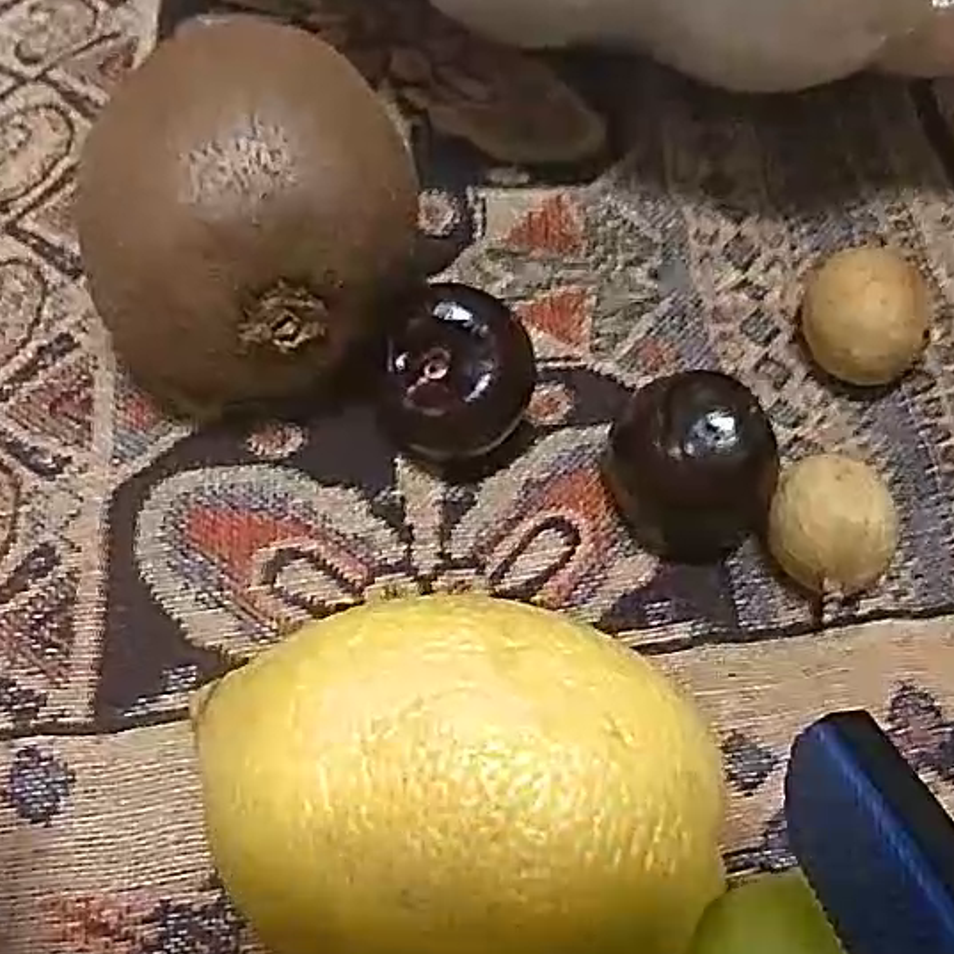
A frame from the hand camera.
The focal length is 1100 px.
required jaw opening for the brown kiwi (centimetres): 6
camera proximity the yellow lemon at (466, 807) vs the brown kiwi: yellow lemon
